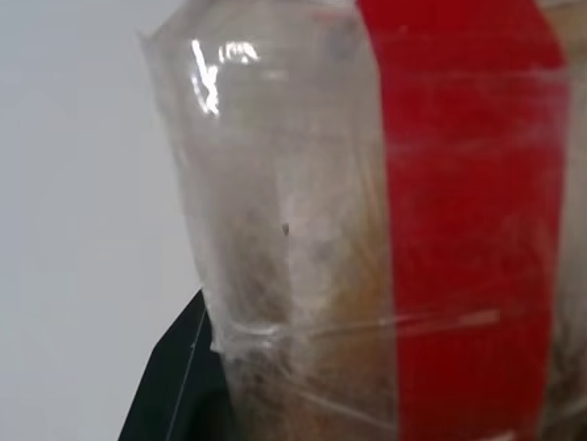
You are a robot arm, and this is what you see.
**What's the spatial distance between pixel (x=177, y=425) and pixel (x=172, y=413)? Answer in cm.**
0.2 cm

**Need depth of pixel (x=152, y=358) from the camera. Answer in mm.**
73 mm

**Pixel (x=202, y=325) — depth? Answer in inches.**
2.9 in

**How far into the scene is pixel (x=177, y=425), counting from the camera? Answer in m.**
0.063 m

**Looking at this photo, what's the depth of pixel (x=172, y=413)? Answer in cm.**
6.4 cm

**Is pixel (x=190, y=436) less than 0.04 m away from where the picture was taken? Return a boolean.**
false

